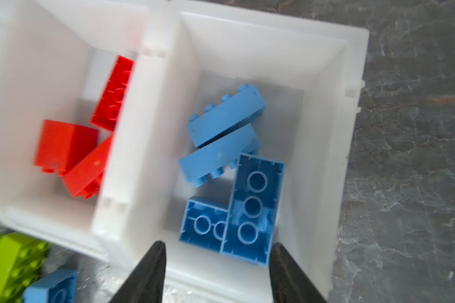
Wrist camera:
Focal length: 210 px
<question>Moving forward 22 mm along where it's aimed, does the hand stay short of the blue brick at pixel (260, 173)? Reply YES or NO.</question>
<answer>YES</answer>
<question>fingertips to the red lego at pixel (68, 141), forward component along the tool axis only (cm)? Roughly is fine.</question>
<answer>9</answer>
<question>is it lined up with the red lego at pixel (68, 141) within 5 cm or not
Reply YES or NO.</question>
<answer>NO</answer>
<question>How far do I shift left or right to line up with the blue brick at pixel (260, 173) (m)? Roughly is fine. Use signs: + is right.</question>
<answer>0.03</answer>
